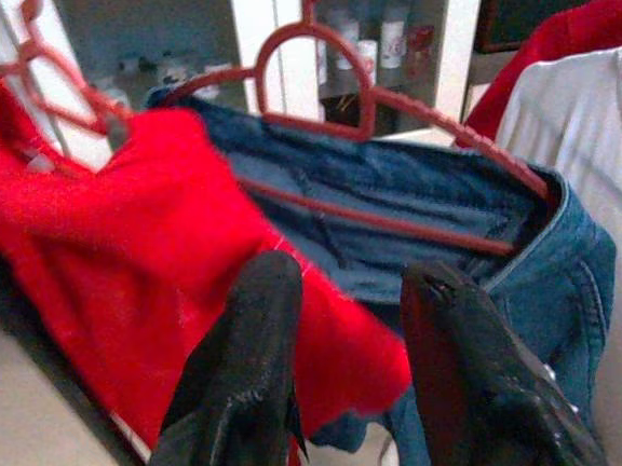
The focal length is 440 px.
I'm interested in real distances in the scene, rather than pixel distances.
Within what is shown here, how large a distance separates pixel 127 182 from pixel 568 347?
0.861ft

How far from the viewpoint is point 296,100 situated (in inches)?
31.30

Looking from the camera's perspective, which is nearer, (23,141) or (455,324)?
(455,324)

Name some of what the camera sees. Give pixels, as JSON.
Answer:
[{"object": "red plastic hanger", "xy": [368, 101]}]

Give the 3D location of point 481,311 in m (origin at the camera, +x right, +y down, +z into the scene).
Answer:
(0.028, 0.013, 0.071)

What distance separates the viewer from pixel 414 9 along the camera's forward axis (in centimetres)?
81.6

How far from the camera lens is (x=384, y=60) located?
85.9cm

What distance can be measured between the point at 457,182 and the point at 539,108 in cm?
17.9

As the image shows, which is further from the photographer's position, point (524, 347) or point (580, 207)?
point (580, 207)

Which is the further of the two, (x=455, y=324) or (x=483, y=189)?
(x=483, y=189)

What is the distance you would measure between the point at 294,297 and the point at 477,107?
0.456 m

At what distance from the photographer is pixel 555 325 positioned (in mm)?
255

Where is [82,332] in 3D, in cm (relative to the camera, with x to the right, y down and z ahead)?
(-14.4, 6.3, 27.8)

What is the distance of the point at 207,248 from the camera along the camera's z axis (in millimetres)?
148

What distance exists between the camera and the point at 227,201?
5.96 inches

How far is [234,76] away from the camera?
0.276m

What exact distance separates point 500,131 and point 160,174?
35.0 centimetres

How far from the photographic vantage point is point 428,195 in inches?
9.99
